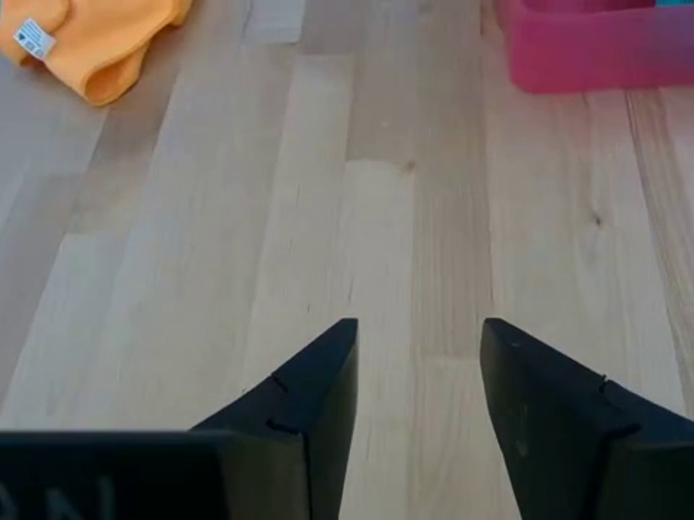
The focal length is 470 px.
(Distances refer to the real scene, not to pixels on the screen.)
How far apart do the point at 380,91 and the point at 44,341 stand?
276 mm

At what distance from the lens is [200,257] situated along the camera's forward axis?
304 millimetres

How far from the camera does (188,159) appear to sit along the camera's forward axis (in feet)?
1.116

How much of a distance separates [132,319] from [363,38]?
10.48 inches

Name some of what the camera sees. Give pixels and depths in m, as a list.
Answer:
- basket (631, 58): 0.284 m

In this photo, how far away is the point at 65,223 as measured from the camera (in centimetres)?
33.1

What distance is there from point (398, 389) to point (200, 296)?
0.133 meters

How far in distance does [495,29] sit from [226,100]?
21.3 cm

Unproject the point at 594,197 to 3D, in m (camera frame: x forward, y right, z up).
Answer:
(0.282, 0.154, 0.039)

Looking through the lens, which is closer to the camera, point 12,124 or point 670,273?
point 670,273

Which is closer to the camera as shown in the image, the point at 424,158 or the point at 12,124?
the point at 424,158

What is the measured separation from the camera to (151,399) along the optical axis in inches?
10.61

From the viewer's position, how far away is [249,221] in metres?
0.310

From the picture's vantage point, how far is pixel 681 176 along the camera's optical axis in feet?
0.916

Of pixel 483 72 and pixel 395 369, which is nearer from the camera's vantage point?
pixel 395 369

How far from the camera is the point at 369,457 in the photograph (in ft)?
0.786

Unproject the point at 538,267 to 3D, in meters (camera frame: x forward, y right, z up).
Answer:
(0.269, 0.113, -0.005)

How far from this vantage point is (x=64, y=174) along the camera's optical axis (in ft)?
1.149
